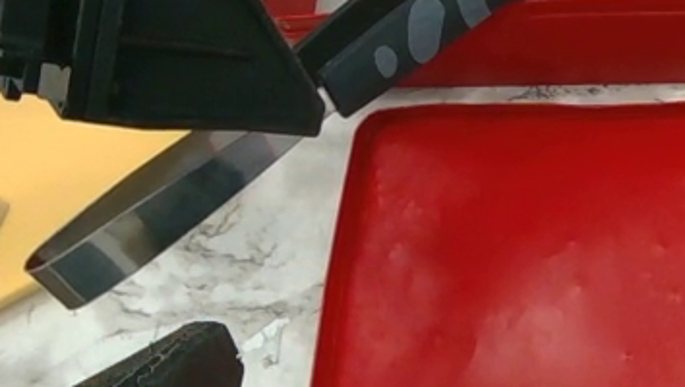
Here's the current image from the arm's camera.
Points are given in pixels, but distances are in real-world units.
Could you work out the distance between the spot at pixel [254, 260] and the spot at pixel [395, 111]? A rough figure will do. about 10 centimetres
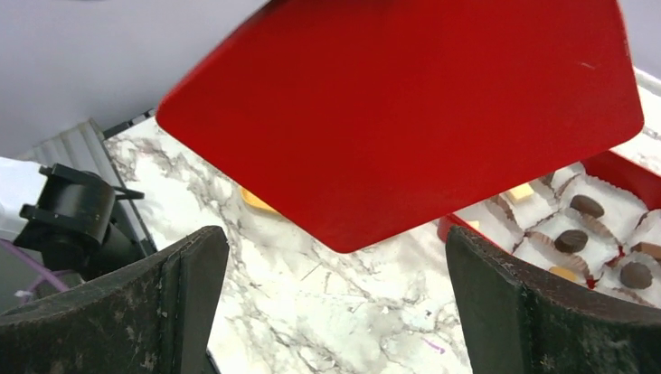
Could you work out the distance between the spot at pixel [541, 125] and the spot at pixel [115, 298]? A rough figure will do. about 24 centimetres
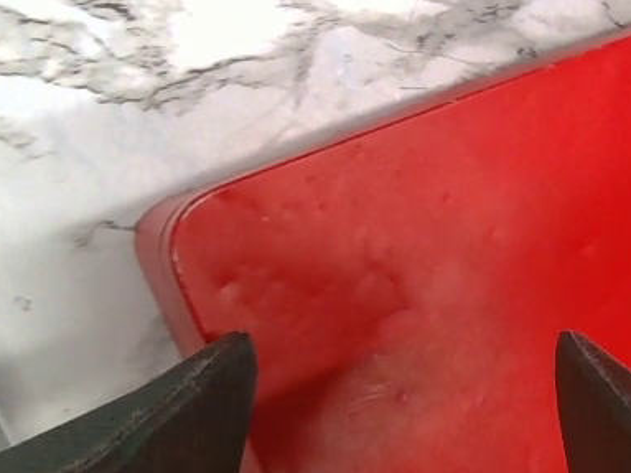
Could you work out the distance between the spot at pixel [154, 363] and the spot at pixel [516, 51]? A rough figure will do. about 16 centimetres
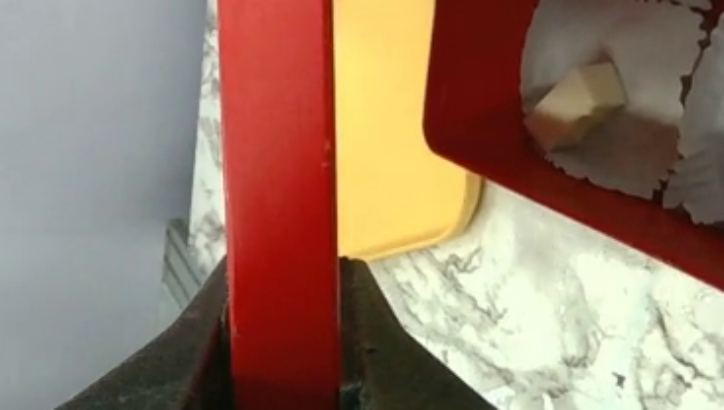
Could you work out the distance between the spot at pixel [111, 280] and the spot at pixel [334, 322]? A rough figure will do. about 82 centimetres
